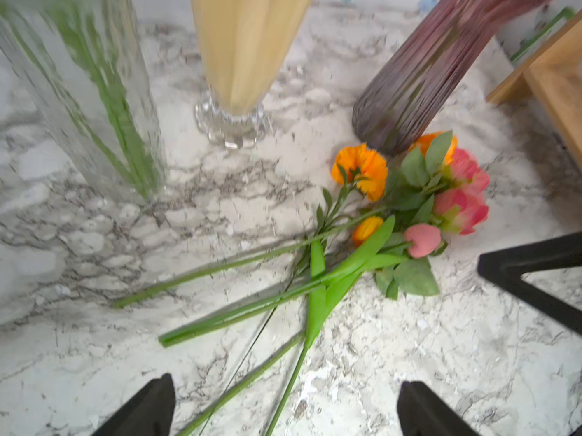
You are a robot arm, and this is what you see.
| the pink tulip @ (424, 238) width estimate | 37 millimetres |
| the orange marigold @ (364, 170) end-to-end length | 71 millimetres |
| real distance the orange tulip @ (366, 228) to the orange marigold @ (364, 170) | 70 millimetres |
